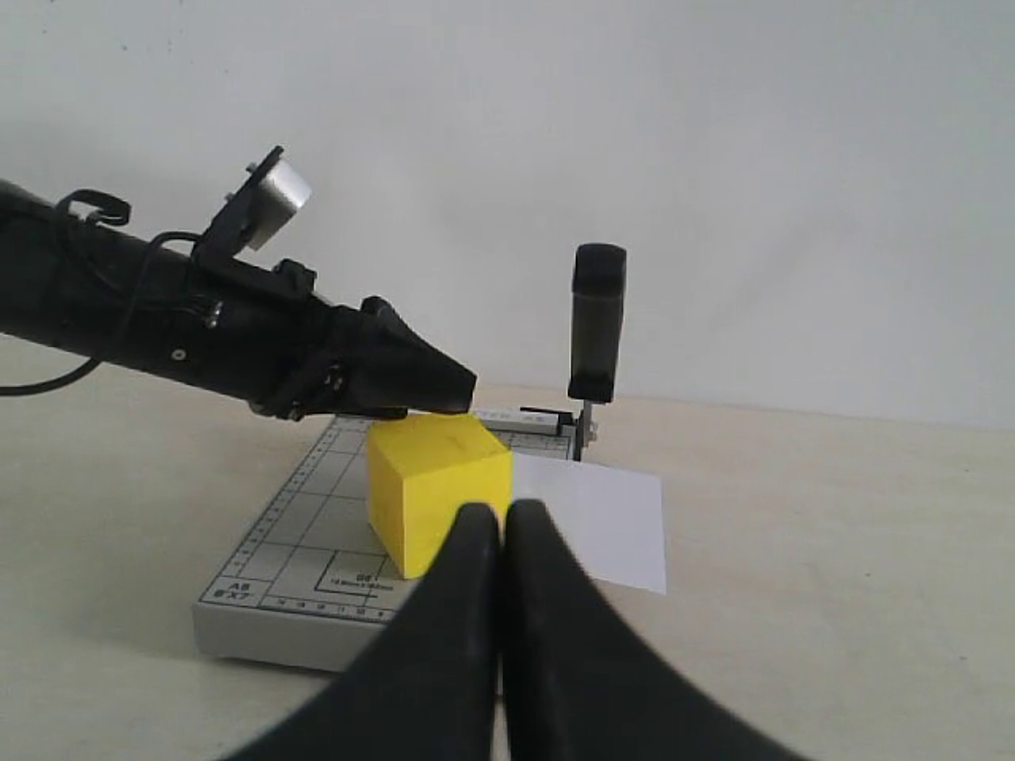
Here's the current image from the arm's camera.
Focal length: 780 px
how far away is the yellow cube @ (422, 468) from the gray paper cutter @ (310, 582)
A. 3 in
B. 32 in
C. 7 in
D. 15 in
A. 3 in
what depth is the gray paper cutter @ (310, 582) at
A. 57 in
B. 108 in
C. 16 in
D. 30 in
C. 16 in
